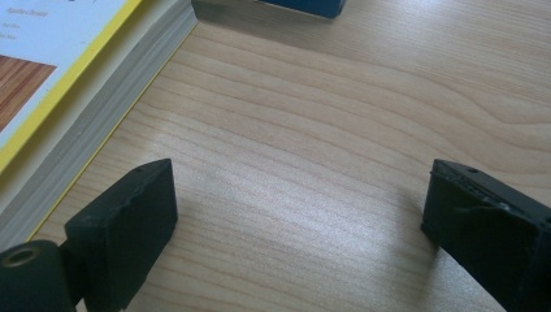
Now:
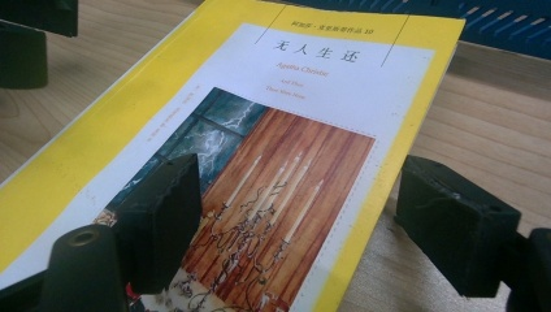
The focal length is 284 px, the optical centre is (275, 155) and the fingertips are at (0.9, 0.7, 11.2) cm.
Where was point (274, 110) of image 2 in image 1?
out of view
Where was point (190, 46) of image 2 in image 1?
out of view
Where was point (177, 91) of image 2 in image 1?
out of view
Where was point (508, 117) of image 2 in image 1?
[239, 56]
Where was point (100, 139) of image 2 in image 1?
out of view
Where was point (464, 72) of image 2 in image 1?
[216, 19]
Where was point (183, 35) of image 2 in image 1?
out of view
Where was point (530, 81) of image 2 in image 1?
[268, 25]
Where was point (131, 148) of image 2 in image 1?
out of view
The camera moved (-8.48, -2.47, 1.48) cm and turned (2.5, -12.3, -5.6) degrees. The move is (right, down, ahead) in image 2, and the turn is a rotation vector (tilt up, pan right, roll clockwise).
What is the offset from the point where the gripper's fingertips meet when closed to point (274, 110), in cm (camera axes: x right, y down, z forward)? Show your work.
In image 1: out of view, so can't triangulate
Estimated depth ≈ 11.9 cm
Right of the camera = (x − centre x) × depth / focal length = (274 − 275) × 11.9 / 284 = 0.0 cm
Down from the camera = (y − centre y) × depth / focal length = (110 − 155) × 11.9 / 284 = -1.9 cm
Offset = (right, down, depth) − fingertips = (0.0, -1.9, 11.9) − (0.9, 0.7, 11.2) = (-0.9, -2.6, 0.7) cm
Between the fingers? no
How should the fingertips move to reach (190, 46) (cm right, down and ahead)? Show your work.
In image 1: out of view, so can't triangulate
Estimated depth ≈ 15.5 cm
Right of the camera = (x − centre x) × depth / focal length = (190 − 275) × 15.5 / 284 = -4.6 cm
Down from the camera = (y − centre y) × depth / focal length = (46 − 155) × 15.5 / 284 = -5.9 cm
Offset = (right, down, depth) − fingertips = (-4.6, -5.9, 15.5) − (0.9, 0.7, 11.2) = (-5.5, -6.6, 4.3) cm
Between the fingers? no
